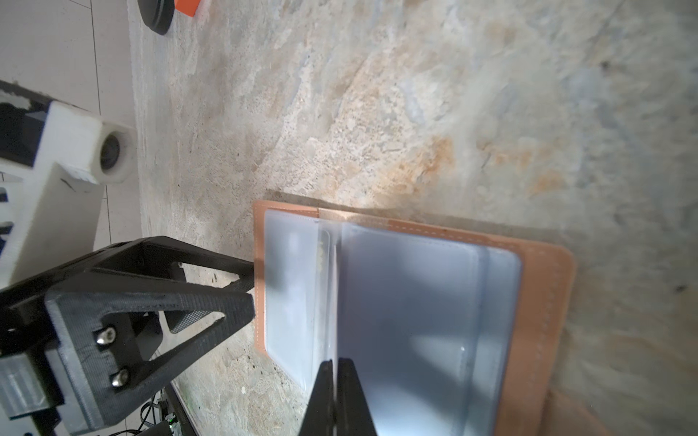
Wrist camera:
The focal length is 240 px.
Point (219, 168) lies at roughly 8.8 inches from the camera.
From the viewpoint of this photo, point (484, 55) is 3.2 inches away.
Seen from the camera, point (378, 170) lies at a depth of 4.4 inches.
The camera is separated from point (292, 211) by 5.9 inches.
